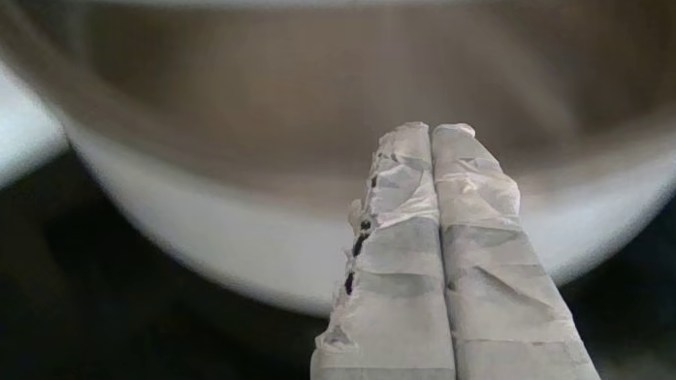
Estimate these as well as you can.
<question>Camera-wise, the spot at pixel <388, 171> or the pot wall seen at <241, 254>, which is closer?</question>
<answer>the spot at pixel <388, 171></answer>
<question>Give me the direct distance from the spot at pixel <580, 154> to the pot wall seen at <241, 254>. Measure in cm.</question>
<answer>11.3 cm</answer>
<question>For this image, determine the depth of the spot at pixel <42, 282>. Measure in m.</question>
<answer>0.268 m</answer>
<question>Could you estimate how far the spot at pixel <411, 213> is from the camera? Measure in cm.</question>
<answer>10.4 cm</answer>
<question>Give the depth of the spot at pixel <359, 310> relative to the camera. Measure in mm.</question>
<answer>88 mm</answer>
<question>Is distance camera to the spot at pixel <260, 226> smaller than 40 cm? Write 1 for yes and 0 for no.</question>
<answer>1</answer>
